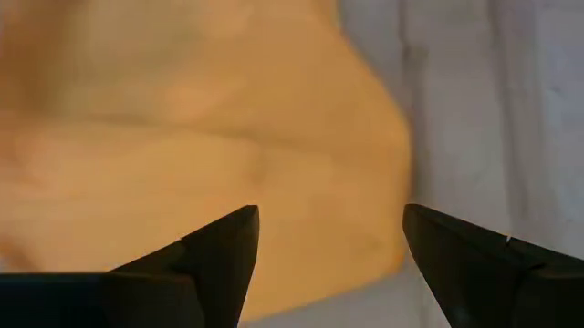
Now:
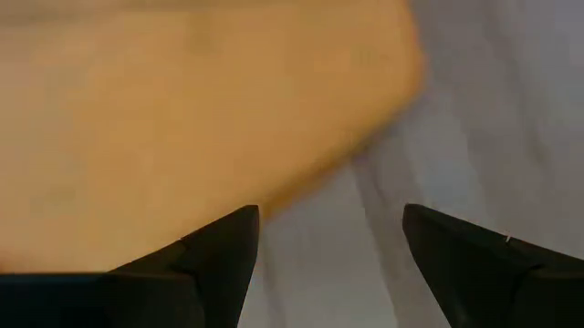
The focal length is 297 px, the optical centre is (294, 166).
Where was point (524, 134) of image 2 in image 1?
out of view
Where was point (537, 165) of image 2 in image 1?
out of view
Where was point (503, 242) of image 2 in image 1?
on the gripper
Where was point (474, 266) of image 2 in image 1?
on the gripper
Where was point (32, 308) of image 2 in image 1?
on the gripper
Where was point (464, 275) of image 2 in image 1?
on the gripper
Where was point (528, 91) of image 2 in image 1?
out of view
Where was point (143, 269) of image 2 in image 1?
on the gripper
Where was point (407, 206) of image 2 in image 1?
on the gripper
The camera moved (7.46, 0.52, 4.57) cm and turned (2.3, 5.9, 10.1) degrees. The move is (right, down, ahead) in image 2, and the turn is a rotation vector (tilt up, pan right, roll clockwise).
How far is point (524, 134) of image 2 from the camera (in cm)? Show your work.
Match in image 1: out of view, so can't triangulate
Depth by eye ≈ 11.9 cm
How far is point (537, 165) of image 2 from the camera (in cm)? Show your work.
Match in image 1: out of view, so can't triangulate
Depth by eye ≈ 11.6 cm
